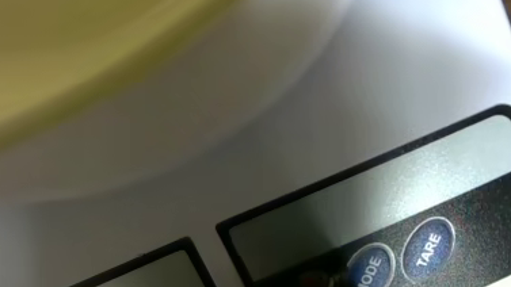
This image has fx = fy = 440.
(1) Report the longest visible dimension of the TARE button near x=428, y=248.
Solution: Probably 16 millimetres.
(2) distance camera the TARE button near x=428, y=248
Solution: Close to 97 millimetres.
